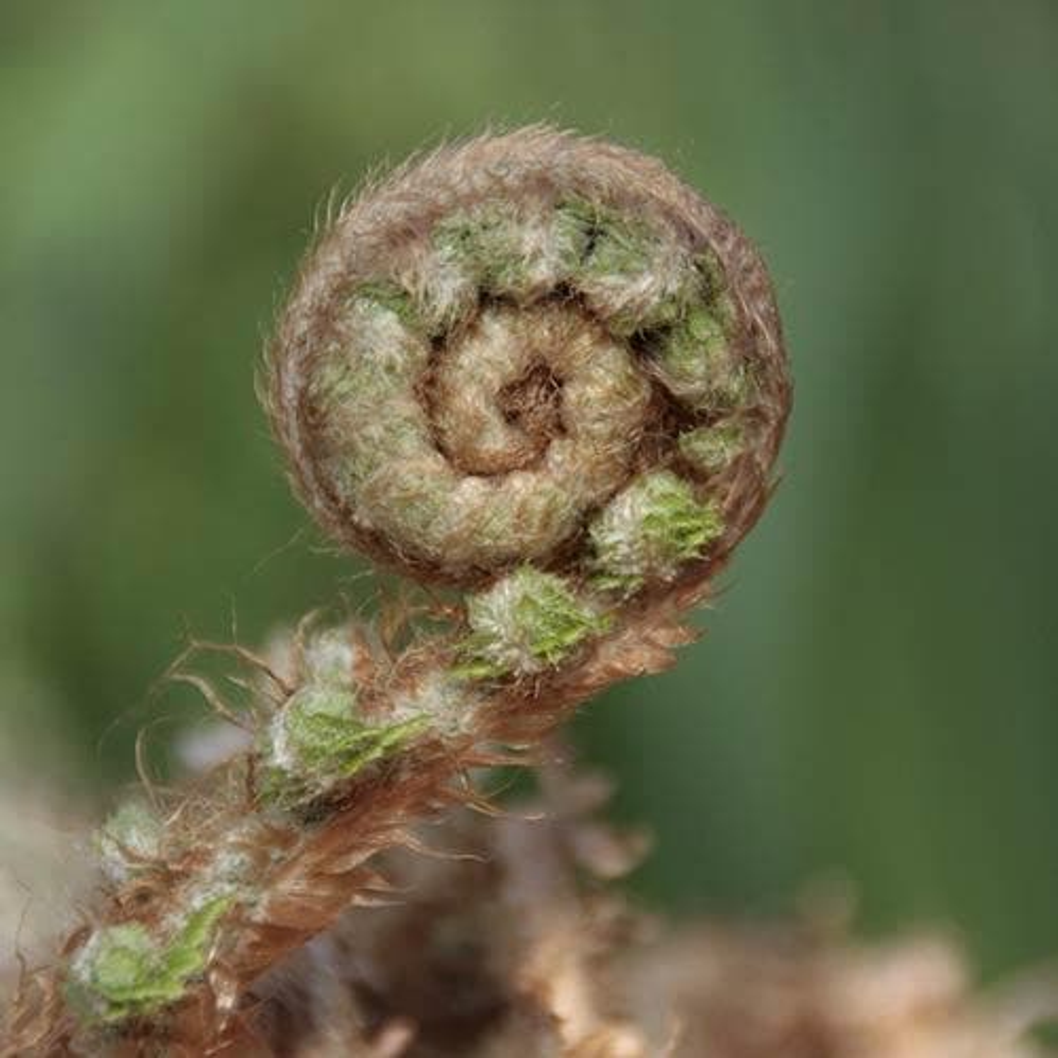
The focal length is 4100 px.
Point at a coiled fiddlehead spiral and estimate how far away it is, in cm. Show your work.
Pixel: (534, 371)
Opposite edges: (280, 337), (783, 409)
Size in pixels = sqrt((783 - 280)^2 + (409 - 337)^2) = 508 px
Physical size: about 2.5 cm
Distance from the camera = focal length * physical size / size in pixels = 4100 * 2.5 / 508 = 20.2 cm
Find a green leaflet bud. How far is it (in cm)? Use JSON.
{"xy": [140, 965], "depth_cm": 19.9}
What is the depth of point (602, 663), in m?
0.202
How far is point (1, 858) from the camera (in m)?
0.231
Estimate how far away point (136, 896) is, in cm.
20.1
